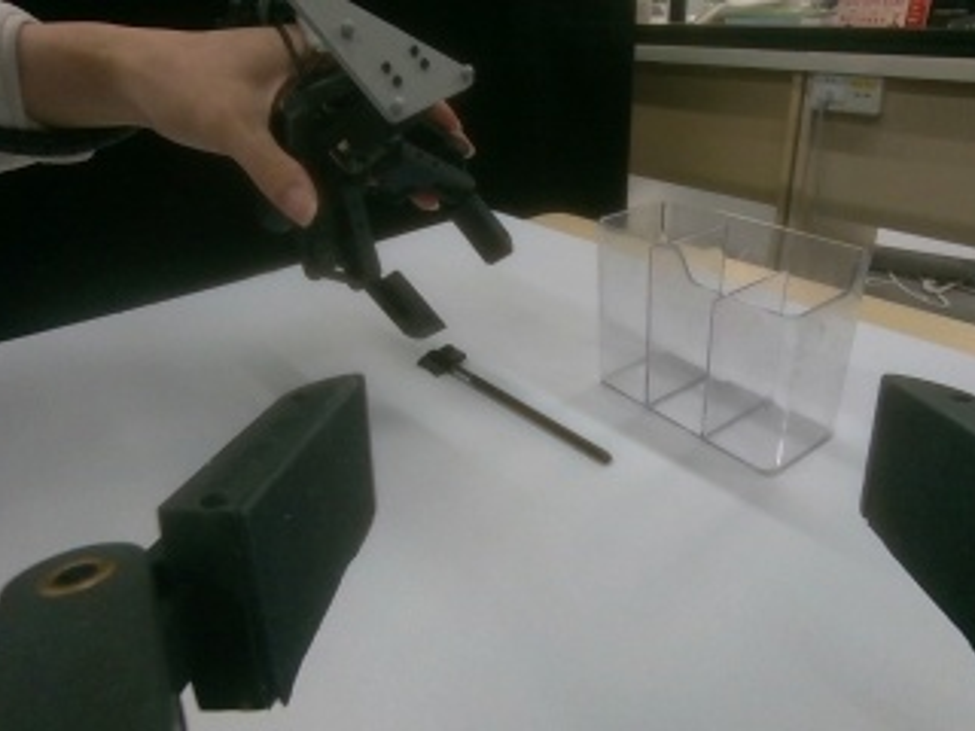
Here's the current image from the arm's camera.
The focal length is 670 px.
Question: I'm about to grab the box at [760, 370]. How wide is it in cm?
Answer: 13.1 cm

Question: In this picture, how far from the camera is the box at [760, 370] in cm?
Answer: 30.2 cm

